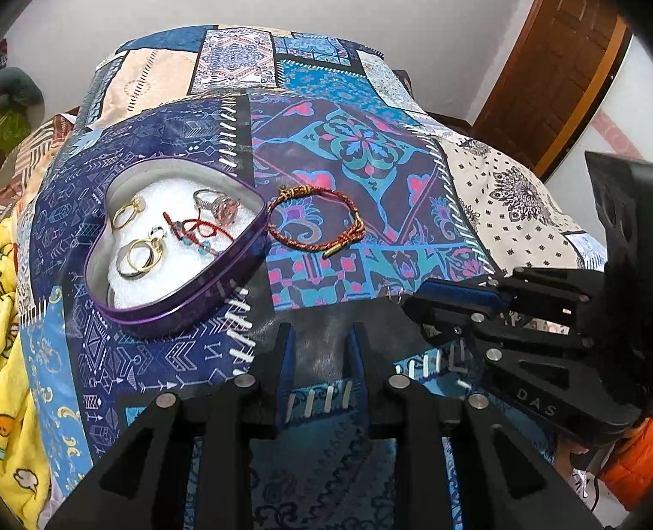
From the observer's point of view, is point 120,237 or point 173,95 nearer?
point 120,237

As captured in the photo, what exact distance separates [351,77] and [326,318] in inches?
23.26

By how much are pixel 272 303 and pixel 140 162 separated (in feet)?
0.389

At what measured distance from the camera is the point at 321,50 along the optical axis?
1.605 feet

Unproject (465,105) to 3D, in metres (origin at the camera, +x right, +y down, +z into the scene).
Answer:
(1.127, -1.288, 1.626)

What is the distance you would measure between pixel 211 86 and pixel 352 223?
0.418 metres

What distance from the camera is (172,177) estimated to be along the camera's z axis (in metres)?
0.134

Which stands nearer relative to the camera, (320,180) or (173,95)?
(320,180)

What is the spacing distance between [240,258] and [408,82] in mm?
1629

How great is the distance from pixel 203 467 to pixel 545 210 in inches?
14.68

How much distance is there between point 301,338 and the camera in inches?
4.94

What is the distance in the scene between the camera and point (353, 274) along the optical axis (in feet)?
0.505

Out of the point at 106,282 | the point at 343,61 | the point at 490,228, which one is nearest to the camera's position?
the point at 106,282

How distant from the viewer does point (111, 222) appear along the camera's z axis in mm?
108

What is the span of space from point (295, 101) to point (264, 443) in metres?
0.263

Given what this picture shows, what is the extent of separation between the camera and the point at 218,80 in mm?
375

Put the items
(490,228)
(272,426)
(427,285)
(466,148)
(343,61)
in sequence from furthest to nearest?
(343,61) → (466,148) → (490,228) → (427,285) → (272,426)

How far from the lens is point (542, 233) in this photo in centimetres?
20.1

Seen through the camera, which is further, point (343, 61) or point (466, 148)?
point (343, 61)

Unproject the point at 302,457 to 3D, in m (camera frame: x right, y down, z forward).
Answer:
(-0.010, 0.083, 0.091)

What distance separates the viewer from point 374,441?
0.102 meters

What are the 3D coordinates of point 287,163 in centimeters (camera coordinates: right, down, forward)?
(-2.9, -7.5, 18.5)

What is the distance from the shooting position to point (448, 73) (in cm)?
132.9
